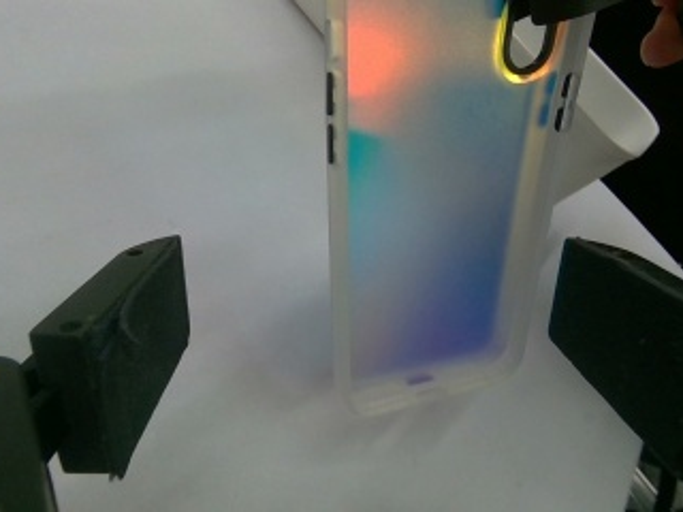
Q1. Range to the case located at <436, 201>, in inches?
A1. Maybe 5.6 inches.

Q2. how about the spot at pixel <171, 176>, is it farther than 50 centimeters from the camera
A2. No.

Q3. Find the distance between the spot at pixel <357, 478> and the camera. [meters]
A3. About 0.185 meters.

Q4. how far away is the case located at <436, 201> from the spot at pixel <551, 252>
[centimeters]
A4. About 23.7 centimeters, straight-line.

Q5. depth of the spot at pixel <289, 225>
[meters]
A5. The camera is 0.233 meters from the spot at pixel <289, 225>.

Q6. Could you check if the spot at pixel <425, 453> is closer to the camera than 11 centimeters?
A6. No.

